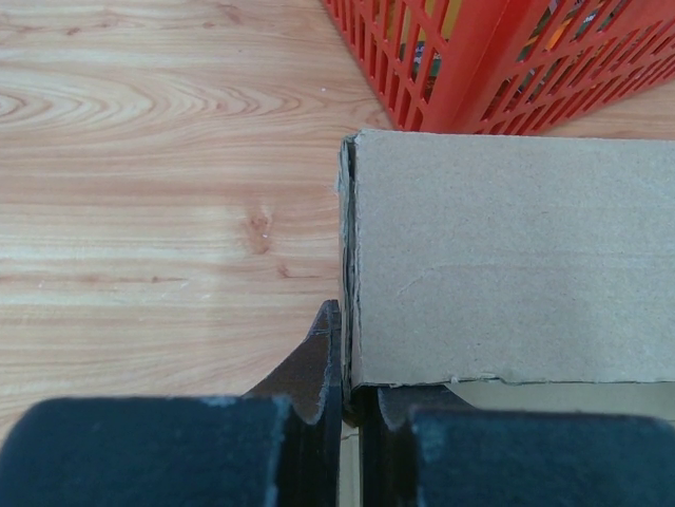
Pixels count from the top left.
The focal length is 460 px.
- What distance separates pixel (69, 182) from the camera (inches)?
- 11.7 inches
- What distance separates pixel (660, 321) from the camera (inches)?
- 3.6 inches
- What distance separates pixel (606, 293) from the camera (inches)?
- 3.6 inches
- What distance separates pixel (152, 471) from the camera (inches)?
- 1.2 inches
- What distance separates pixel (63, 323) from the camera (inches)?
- 10.4 inches
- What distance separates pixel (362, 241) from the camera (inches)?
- 3.7 inches
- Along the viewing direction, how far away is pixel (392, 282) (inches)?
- 3.6 inches
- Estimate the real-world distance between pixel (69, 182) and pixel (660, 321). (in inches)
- 12.6 inches
